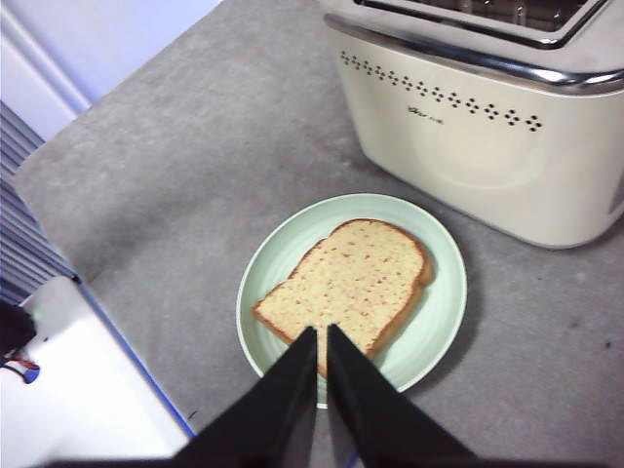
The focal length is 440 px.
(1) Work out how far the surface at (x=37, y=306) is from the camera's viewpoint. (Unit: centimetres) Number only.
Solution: 60.9
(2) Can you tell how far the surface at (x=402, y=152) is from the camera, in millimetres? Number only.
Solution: 393
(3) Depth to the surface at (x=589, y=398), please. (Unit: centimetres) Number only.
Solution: 29.6
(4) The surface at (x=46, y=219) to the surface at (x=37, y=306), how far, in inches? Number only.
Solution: 4.8
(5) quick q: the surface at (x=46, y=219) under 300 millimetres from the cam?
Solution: No
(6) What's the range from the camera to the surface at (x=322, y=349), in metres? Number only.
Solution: 0.353
